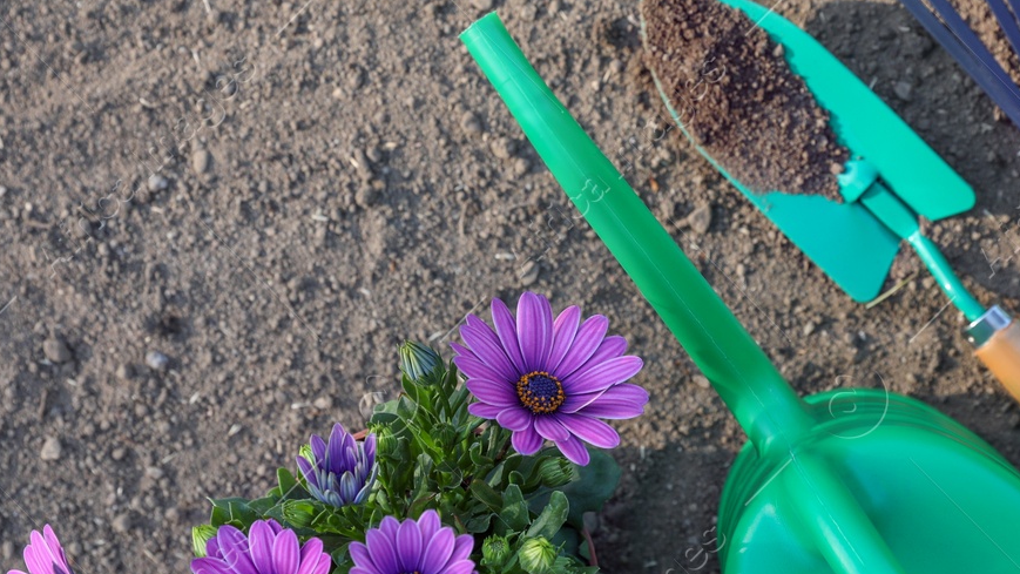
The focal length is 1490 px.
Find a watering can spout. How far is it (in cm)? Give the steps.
Location: (642, 247)
Opposite edges: (473, 26), (792, 443)
Size in the image = sqrt((792 - 473)^2 + (443 - 26)^2) = 525 px
Actual size: about 16.9 cm
Distance = focal length * actual size / size in the image = 1490 * 16.9 / 525 = 48.0 cm
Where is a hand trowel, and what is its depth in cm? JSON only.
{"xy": [894, 218], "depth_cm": 59.2}
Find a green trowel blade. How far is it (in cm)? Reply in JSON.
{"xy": [866, 142], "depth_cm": 59.5}
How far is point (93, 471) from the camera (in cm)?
60.7
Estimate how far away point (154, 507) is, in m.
0.605
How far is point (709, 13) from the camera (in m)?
0.598
